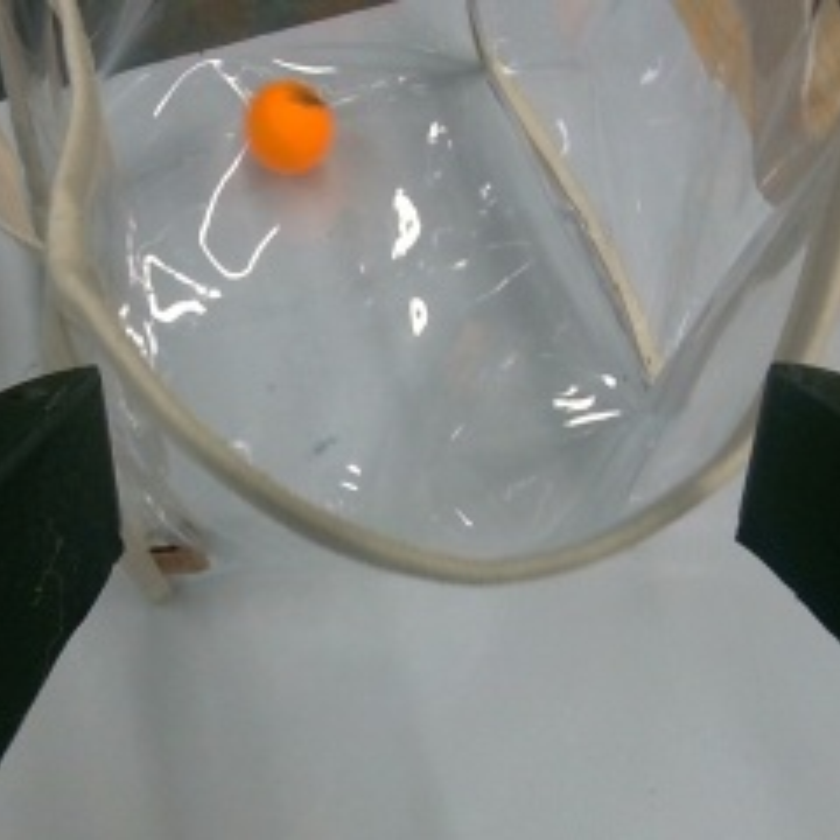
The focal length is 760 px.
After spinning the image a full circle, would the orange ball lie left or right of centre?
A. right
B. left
B
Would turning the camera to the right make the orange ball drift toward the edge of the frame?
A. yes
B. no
A
